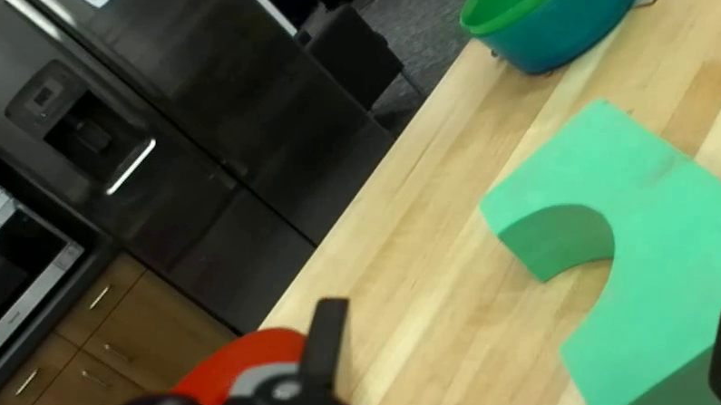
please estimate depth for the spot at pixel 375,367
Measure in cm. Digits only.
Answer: 35.8
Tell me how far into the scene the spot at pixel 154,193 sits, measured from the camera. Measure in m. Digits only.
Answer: 1.956
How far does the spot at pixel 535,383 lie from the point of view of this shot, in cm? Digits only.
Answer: 26.3
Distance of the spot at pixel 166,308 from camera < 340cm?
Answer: Yep.
